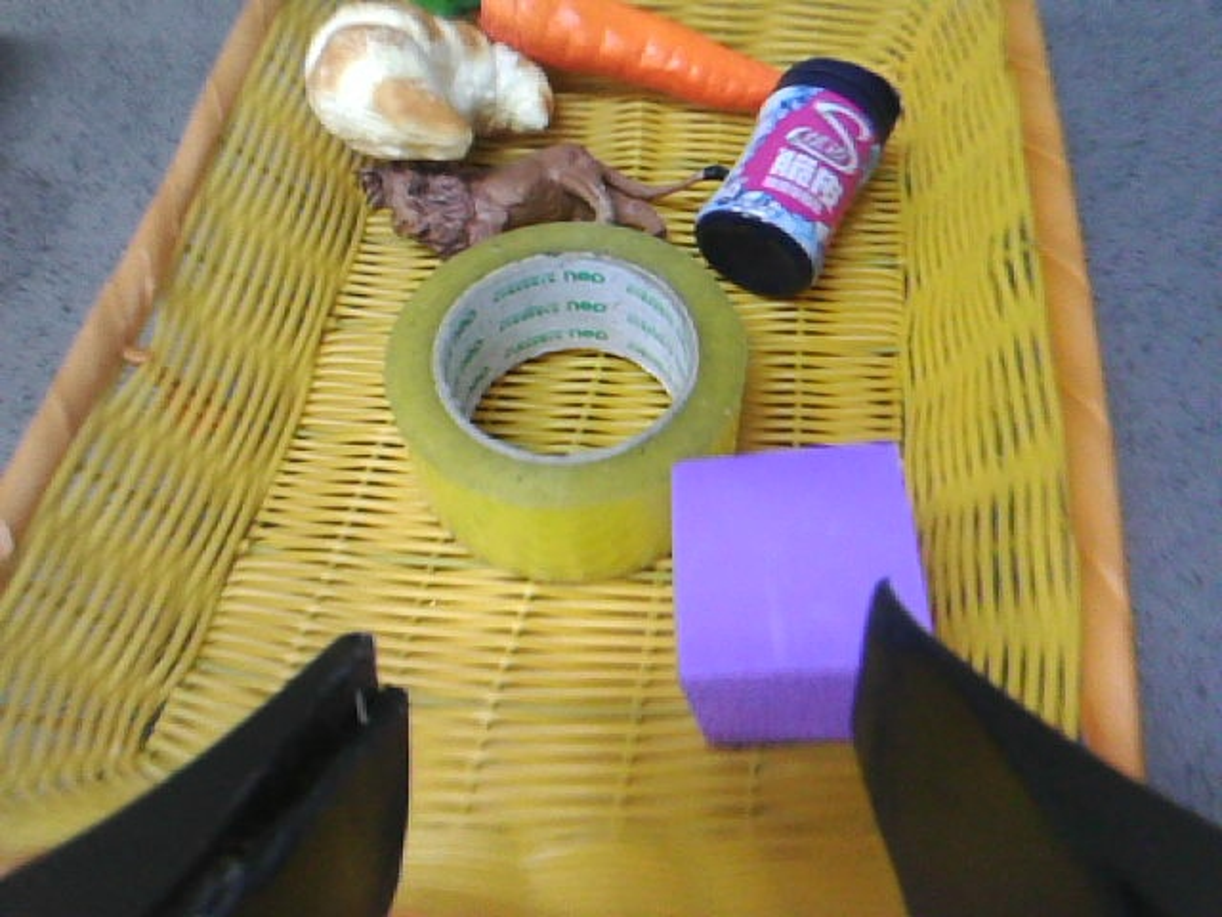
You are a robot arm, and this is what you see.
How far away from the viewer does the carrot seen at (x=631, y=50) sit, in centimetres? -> 38.7 centimetres
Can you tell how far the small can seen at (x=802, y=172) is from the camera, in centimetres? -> 32.8 centimetres
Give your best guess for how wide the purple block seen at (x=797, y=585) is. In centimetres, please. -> 5.8 centimetres
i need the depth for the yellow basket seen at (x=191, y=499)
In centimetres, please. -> 29.6 centimetres
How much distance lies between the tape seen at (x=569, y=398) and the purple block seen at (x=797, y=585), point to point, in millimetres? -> 140 millimetres
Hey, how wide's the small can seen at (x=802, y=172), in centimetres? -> 4.2 centimetres
